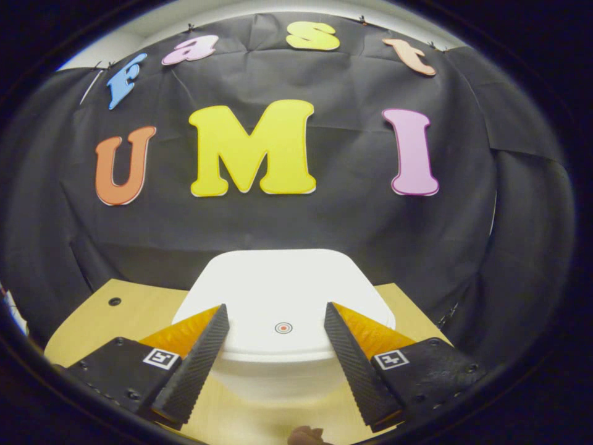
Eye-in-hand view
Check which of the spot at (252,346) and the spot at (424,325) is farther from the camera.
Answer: Between the spot at (252,346) and the spot at (424,325), the one lying at greater depth is the spot at (424,325).
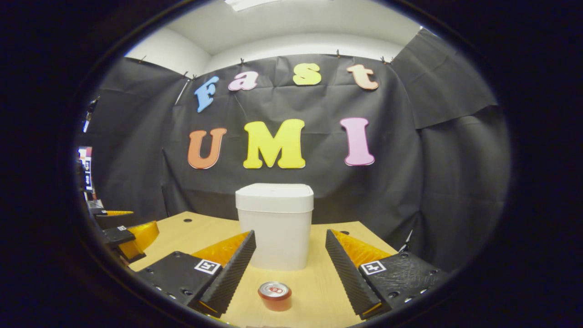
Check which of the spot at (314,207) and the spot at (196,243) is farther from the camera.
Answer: Between the spot at (314,207) and the spot at (196,243), the one lying at greater depth is the spot at (314,207).
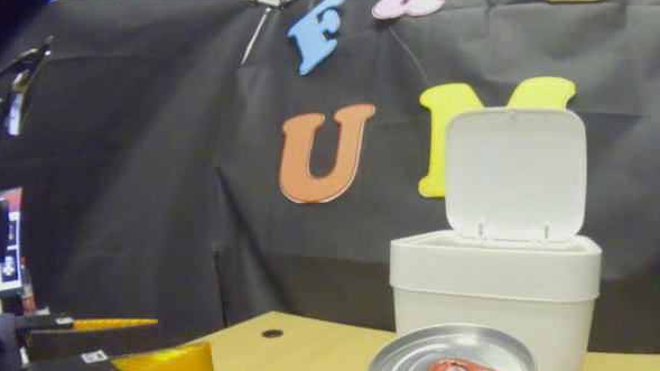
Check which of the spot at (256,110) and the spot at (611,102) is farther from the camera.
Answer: Between the spot at (256,110) and the spot at (611,102), the one lying at greater depth is the spot at (256,110).
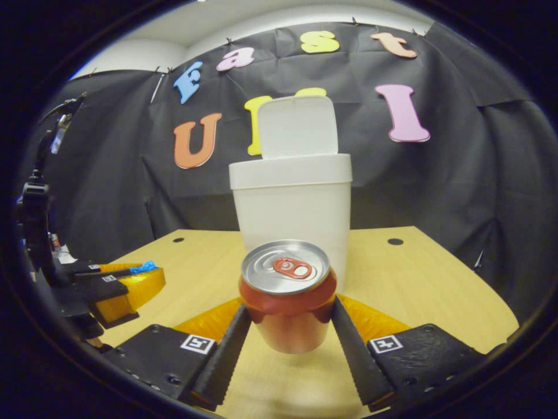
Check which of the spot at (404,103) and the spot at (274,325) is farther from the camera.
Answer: Between the spot at (404,103) and the spot at (274,325), the one lying at greater depth is the spot at (404,103).
